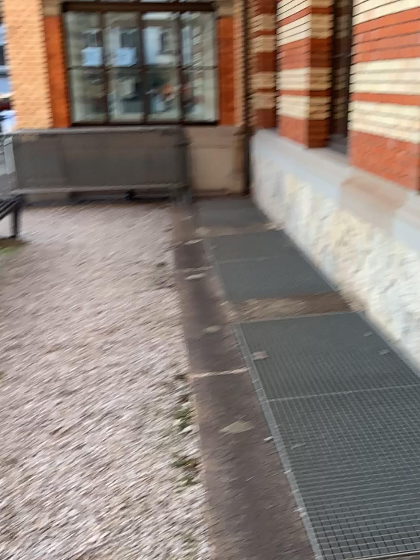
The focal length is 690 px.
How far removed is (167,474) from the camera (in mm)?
2989

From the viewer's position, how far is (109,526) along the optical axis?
2.64m

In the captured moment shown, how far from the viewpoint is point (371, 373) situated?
3789 mm

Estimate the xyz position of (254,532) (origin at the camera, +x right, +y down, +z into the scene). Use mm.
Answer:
(167, 952, 2533)

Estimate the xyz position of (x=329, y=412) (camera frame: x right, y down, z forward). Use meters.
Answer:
(0.60, 0.67, 3.39)

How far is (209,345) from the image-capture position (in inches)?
174

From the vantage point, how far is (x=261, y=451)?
10.1 ft

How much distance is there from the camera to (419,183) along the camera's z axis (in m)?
4.38

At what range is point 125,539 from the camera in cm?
256

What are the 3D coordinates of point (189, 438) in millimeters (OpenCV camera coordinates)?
(-97, 766, 3277)

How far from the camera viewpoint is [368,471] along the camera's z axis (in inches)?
113

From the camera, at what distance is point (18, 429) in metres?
3.44
